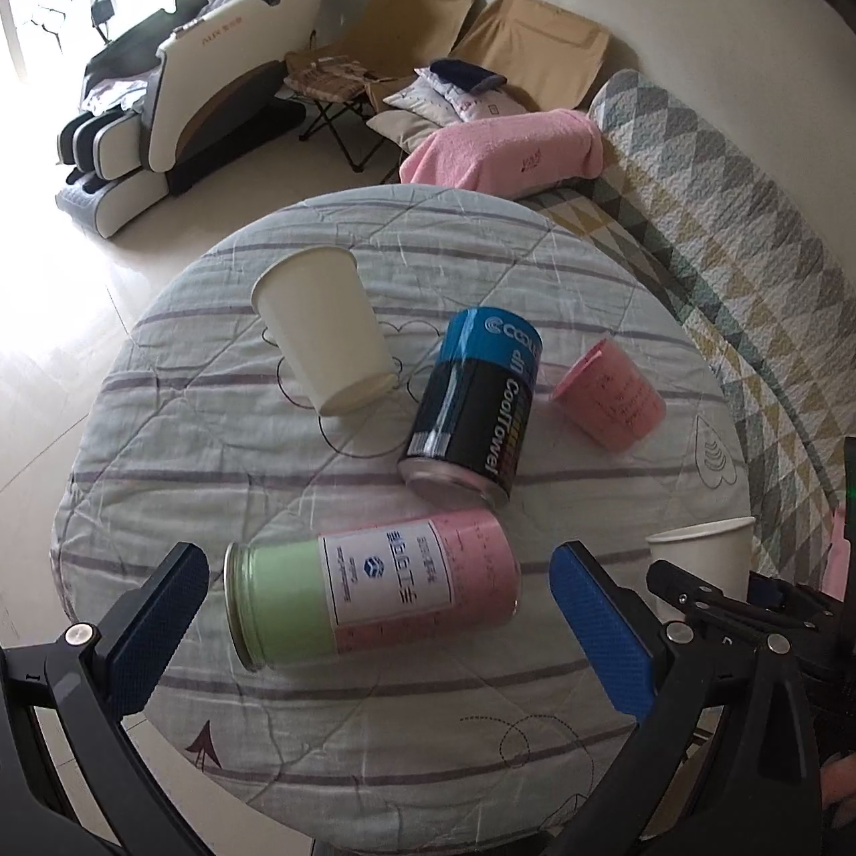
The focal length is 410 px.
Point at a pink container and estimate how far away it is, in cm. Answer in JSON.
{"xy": [606, 395], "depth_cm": 23.0}
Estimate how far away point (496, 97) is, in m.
0.953
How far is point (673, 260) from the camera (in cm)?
88.6
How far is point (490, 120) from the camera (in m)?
0.727
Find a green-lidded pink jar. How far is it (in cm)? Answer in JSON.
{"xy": [331, 594], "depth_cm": 16.2}
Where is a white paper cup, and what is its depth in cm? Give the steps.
Pixel: (312, 301)
Edge pixels: (281, 351), (372, 310)
Span in pixels = sqrt((372 - 281)**2 + (351 - 310)**2) = 100 px
Physical span ~ 5.9 cm
Depth = focal length * physical span / span in pixels = 410 * 5.9 / 100 = 24.2 cm
